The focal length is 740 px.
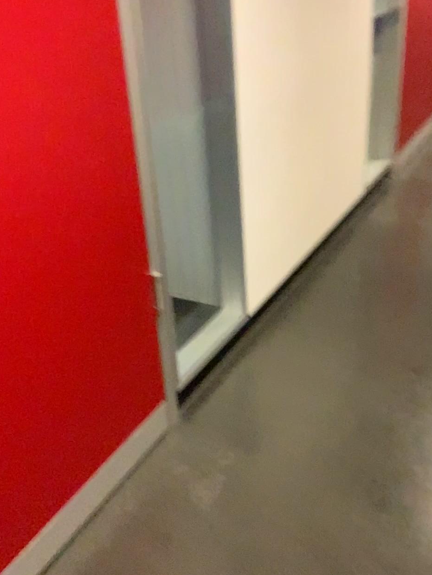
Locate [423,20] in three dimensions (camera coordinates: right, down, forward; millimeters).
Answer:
(1117, -1443, 3996)

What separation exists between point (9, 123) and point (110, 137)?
0.32 m

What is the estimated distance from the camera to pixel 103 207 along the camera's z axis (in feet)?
5.47

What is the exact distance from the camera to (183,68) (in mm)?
2274

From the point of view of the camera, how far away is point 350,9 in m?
2.86

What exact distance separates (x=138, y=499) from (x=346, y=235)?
5.79ft

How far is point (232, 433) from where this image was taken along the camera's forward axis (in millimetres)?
2088

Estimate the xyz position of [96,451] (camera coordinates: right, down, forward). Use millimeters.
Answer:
(-289, 395, 1798)

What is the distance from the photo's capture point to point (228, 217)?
2391mm

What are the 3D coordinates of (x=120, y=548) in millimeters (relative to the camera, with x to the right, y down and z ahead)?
(-224, 613, 1738)

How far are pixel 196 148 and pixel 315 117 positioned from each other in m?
0.58

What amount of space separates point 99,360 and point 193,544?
486 mm

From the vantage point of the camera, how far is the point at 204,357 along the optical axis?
230 centimetres

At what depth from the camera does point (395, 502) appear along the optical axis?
5.89 ft

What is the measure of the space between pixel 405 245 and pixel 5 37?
2159 millimetres

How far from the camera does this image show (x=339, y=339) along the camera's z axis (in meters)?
2.49

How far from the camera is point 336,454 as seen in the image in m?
1.98

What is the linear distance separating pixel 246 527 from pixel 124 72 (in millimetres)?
1089
